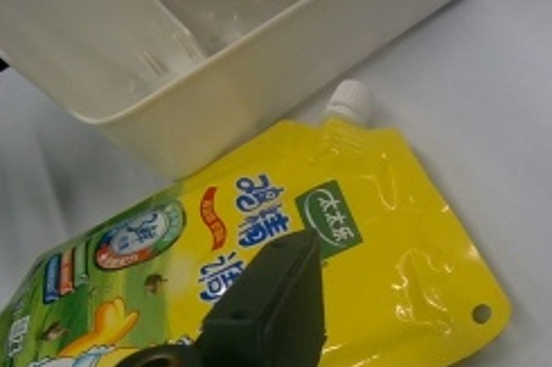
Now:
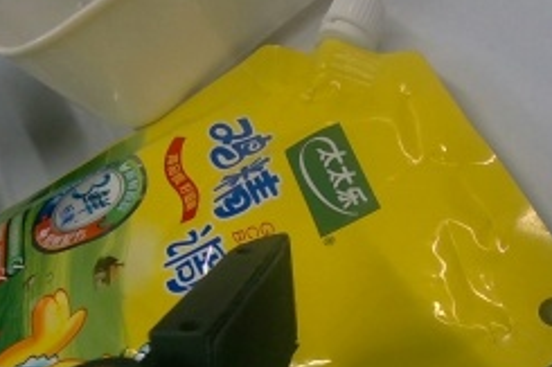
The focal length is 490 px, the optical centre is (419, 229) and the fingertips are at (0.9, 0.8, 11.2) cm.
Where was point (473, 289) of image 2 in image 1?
[426, 297]
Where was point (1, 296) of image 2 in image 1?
[69, 302]
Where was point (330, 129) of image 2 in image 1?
[328, 183]
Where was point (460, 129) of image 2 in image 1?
[424, 186]
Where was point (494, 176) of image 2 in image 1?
[446, 220]
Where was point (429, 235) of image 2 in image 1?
[397, 260]
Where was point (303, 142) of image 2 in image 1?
[307, 193]
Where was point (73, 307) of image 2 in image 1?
[127, 310]
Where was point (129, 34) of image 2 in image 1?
[183, 111]
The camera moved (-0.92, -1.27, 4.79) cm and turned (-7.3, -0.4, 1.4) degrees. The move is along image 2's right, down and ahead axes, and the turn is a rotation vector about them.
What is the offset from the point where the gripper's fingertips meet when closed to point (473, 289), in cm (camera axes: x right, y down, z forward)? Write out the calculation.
Match in image 1: (426, 297)
Lens distortion: small
With the camera's turn undone = (426, 297) rotated by (7.3, 0.4, -1.4) degrees = (430, 234)
Parallax in y = 234 - 289 = -55 px
Pixels from centre = 234 - 229 = 5 px
Depth = (focal length * move down - pixels from centre * move ahead) / parallax = (490 * (-1.27) - 5 * 4.79) / (-55) = (-622.3 - 23.95) / (-55) = -646.25 / (-55) = 11.8 cm
Right of the camera = (x - centre x) * depth / focal length = (473 - 419) * 11.8 / 490 = 1.3 cm
Down from the camera = (y - centre y) * depth / focal length = (289 - 229) * 11.8 / 490 = 1.4 cm
From the fingertips = (right, down, depth) - fingertips = (1.3, 1.4, 11.8) - (0.9, 0.8, 11.2) = (0.4, 0.6, 0.6) cm
Is that point where the fingertips would close? yes
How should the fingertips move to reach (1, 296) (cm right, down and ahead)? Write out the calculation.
Match in image 1: (69, 302)
Lens distortion: small
With the camera's turn undone = (69, 302) rotated by (7.3, 0.4, -1.4) degrees = (79, 247)
Parallax in x = 79 - 1 = 78 px
Pixels from centre = 79 - 419 = -340 px
Depth = (focal length * move right - pixels from centre * move ahead) / parallax = (490 * (-0.92) - (-340) * 4.79) / 78 = (-450.8 - (-1628.6)) / 78 = 1177.8 / 78 = 15.1 cm
Right of the camera = (x - centre x) * depth / focal length = (1 - 419) * 15.1 / 490 = -12.9 cm
Down from the camera = (y - centre y) * depth / focal length = (296 - 229) * 15.1 / 490 = 2.1 cm
From the fingertips = (right, down, depth) - fingertips = (-12.9, 2.1, 15.1) - (0.9, 0.8, 11.2) = (-13.8, 1.3, 3.9) cm
Is that point where the fingertips would close? no
